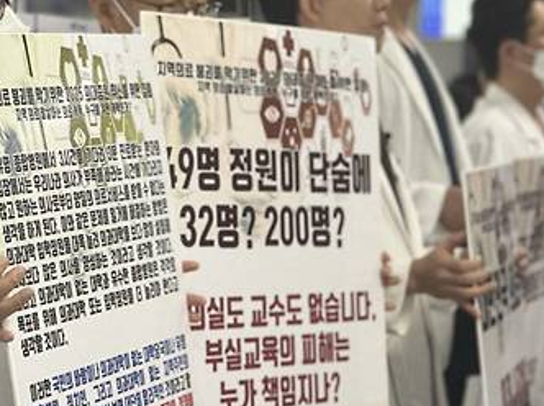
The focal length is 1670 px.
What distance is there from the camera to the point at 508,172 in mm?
3486

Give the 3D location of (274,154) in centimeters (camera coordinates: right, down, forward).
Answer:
(0, -8, 275)

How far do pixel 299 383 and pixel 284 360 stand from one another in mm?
55

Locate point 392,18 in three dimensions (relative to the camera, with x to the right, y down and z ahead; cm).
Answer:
(28, -44, 393)

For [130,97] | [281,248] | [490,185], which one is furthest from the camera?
[490,185]

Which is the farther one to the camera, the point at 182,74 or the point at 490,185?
the point at 490,185

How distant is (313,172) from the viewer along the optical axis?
2.84 metres

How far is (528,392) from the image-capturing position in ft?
12.1

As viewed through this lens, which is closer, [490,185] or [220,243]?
[220,243]

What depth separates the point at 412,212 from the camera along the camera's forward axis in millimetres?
3411

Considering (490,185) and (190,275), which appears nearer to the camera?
(190,275)

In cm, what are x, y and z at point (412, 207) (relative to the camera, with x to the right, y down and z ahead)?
(29, 1, 342)

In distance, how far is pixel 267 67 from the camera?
275 centimetres

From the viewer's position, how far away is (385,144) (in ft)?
11.3

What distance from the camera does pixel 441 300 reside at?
11.7 ft

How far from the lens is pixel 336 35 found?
9.69 ft

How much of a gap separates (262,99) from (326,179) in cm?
21

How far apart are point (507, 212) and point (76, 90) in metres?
1.49

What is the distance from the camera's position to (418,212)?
369cm

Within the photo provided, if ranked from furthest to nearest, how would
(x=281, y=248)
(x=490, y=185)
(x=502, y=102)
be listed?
1. (x=502, y=102)
2. (x=490, y=185)
3. (x=281, y=248)

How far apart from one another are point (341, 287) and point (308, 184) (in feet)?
0.61

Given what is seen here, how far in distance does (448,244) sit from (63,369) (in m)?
1.36

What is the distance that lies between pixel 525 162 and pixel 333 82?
843mm
